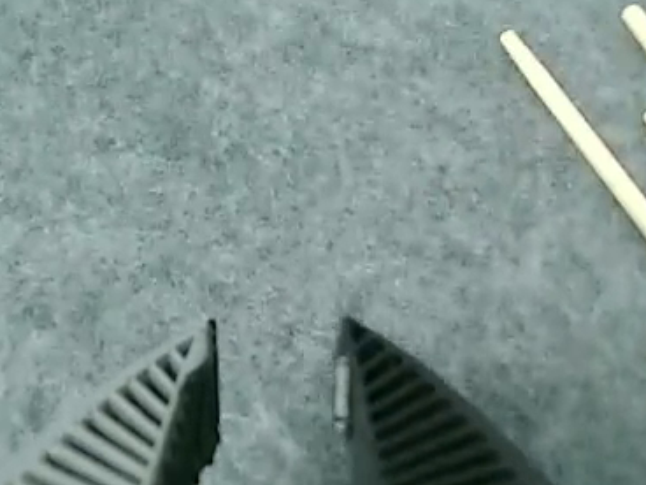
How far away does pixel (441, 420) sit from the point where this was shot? about 9 centimetres
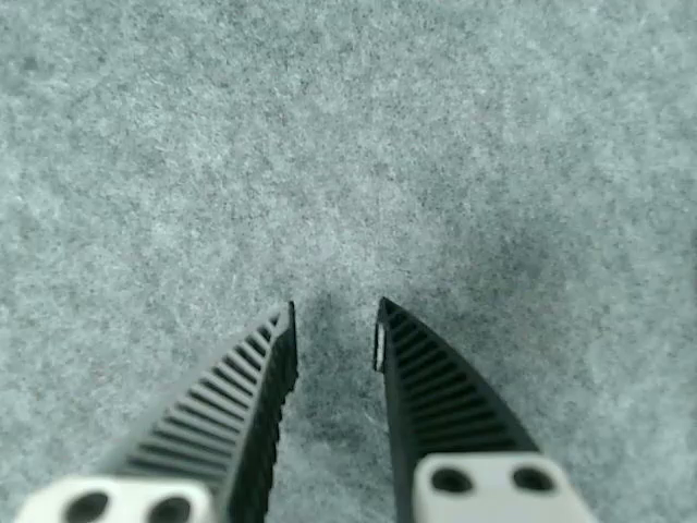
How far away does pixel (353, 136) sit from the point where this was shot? about 14 centimetres
